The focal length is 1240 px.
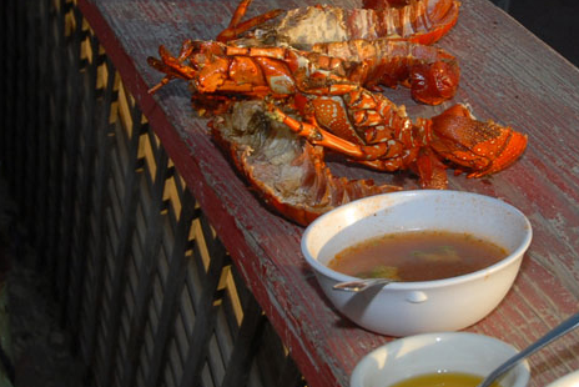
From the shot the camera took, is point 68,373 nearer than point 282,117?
No

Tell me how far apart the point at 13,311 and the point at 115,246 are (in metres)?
1.13

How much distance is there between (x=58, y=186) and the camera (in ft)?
11.9

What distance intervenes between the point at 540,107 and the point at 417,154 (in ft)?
0.77

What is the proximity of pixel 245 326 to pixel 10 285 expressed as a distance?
7.80 feet

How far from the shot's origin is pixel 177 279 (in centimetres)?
226

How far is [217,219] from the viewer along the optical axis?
1.58 metres

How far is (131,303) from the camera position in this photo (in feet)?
9.18

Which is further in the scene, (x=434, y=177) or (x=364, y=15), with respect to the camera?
(x=364, y=15)

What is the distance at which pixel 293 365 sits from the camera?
154 centimetres

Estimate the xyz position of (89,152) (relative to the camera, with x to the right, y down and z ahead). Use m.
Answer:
(-0.48, -0.10, 2.99)

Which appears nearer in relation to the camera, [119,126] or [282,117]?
[282,117]

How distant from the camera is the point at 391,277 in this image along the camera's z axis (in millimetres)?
1285

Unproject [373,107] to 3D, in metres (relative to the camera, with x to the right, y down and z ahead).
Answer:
(0.11, -0.11, 1.56)

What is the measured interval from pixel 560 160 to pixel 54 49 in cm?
213

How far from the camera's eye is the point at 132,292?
2796mm

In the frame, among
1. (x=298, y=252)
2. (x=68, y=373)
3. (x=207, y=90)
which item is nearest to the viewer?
(x=298, y=252)

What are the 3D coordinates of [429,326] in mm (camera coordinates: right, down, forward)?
(137, 129, 1207)

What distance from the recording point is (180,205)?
2.27m

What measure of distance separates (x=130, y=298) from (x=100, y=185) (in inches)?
11.2

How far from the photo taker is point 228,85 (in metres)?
1.69

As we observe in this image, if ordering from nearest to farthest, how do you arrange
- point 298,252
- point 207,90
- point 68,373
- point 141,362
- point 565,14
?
point 298,252, point 207,90, point 141,362, point 68,373, point 565,14

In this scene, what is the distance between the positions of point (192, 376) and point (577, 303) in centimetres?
106
